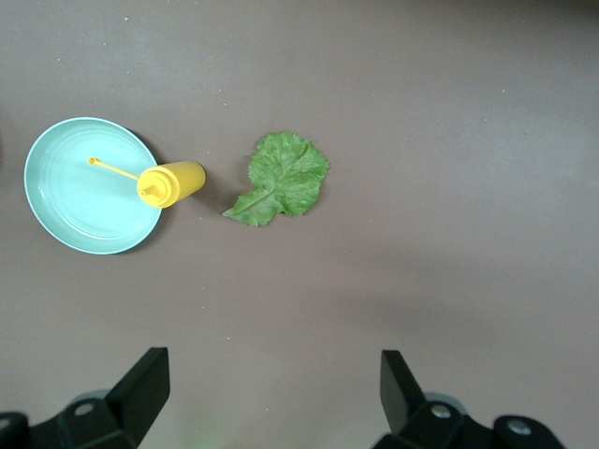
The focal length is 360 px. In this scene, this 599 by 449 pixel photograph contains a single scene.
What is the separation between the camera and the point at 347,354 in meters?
0.612

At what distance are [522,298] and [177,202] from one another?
1.903 feet

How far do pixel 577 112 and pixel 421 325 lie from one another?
1.312 ft

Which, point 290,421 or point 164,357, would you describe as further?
point 290,421

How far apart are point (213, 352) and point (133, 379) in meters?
0.519

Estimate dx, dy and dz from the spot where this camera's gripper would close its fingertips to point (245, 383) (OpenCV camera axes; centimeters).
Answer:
(-8.6, 21.3, 45.8)

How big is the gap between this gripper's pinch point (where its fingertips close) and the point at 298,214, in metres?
0.399

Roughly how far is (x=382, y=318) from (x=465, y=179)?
0.847 ft

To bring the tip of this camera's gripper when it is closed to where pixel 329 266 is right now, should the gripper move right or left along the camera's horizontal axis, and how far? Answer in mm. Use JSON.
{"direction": "right", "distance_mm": 55}

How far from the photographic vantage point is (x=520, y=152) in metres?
0.543

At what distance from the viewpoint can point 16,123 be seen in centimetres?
52.2

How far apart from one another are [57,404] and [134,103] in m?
0.532

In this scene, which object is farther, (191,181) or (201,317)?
(201,317)

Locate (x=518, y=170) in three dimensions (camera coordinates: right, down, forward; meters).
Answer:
(0.330, -0.085, 0.550)

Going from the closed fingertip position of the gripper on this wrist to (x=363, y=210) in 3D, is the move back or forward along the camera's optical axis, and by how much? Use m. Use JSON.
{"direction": "forward", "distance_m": 0.396}

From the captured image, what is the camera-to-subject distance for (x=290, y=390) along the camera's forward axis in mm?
626

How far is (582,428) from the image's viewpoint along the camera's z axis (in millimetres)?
656

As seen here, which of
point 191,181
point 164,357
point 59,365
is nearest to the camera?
point 164,357

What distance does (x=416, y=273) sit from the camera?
58.3 centimetres

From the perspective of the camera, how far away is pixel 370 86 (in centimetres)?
51.9

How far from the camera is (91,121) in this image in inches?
19.70

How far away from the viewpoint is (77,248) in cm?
53.8

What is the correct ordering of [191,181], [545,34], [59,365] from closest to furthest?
[191,181], [545,34], [59,365]

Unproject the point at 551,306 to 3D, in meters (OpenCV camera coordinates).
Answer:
(0.418, 0.135, 0.601)

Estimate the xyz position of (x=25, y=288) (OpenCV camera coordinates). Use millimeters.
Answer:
(-445, 101, 578)

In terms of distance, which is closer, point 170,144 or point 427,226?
point 170,144

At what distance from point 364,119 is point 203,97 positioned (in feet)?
0.770
